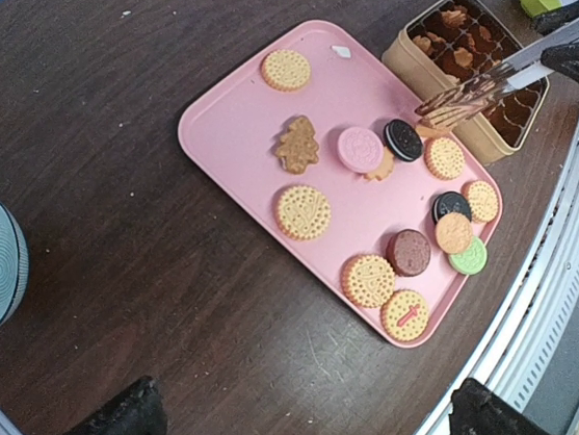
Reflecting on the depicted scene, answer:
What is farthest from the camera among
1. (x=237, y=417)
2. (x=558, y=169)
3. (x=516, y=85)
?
(x=558, y=169)

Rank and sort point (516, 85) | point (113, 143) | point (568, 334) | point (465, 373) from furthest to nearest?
point (568, 334) > point (465, 373) > point (113, 143) > point (516, 85)

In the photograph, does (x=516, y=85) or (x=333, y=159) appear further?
(x=333, y=159)

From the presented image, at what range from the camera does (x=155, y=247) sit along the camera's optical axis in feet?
0.91

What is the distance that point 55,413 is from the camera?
8.97 inches

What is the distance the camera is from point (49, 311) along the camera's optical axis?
246 mm

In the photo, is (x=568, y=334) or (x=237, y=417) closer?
(x=237, y=417)

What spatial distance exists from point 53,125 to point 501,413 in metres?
0.37

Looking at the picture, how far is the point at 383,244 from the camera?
319 mm

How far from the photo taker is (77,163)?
10.84 inches

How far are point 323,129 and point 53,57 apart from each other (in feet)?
0.98

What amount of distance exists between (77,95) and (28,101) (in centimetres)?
5.7

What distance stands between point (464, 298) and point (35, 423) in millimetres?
439

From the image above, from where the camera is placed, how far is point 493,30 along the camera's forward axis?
1.207ft

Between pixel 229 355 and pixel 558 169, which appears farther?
pixel 558 169

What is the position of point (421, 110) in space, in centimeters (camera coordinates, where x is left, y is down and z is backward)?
(-13.4, -10.9, -32.8)

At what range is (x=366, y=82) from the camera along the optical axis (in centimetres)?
35.0

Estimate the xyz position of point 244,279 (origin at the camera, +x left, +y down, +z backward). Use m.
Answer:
(0.038, 0.052, -0.289)

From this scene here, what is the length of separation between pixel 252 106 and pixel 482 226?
0.904ft

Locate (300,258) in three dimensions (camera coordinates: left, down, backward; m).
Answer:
(-0.010, 0.034, -0.291)

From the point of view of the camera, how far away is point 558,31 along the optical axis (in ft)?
0.56

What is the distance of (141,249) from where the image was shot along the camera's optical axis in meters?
0.28

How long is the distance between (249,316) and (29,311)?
199 millimetres
